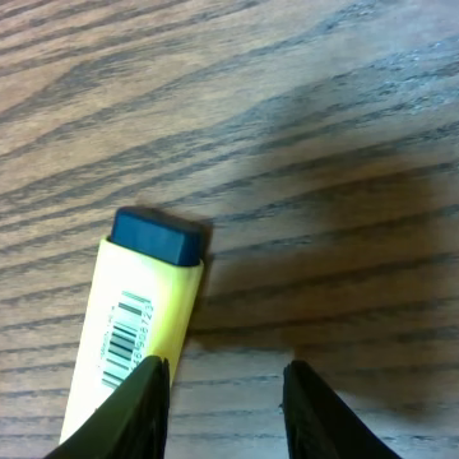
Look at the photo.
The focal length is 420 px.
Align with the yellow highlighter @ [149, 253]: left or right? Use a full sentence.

Compared with the jaws, the yellow highlighter @ [149, 253] is off to the left.

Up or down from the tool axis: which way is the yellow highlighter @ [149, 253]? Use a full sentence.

To aim directly at the yellow highlighter @ [149, 253], the end effector must shift, in its own frame, up.

